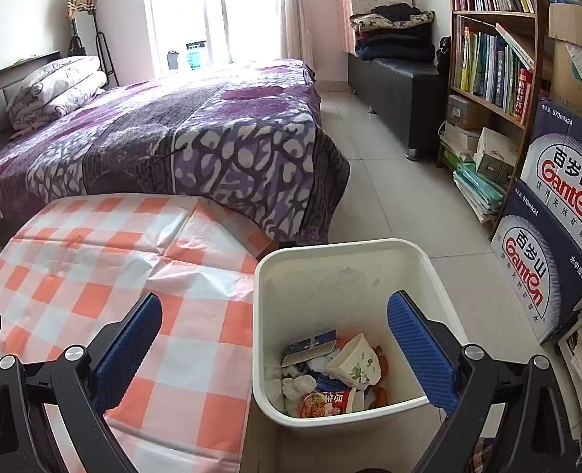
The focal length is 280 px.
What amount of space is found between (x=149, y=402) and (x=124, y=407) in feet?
0.10

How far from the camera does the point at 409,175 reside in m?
1.03

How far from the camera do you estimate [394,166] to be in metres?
1.09

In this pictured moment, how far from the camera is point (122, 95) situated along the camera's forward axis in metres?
1.29

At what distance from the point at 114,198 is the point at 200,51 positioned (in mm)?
2449

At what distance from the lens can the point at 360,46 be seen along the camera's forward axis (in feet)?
4.62

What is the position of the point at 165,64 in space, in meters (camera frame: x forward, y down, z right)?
(2.186, -1.704, -1.240)

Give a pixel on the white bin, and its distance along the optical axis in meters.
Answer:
(430, 280), 0.319 meters

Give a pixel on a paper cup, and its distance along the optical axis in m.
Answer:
[355, 364], 0.411 m

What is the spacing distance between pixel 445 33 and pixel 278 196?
150.6 centimetres

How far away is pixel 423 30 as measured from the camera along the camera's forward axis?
1219 millimetres

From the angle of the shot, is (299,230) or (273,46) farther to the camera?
(273,46)

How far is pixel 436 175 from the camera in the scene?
1031 mm

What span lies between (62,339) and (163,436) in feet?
0.63

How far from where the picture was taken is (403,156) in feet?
3.84

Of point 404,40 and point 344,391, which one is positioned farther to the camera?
point 404,40

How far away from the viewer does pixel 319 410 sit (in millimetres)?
375

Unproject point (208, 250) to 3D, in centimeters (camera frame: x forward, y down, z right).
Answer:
(39.3, 2.1, -11.9)

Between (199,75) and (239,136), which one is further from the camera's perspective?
(199,75)
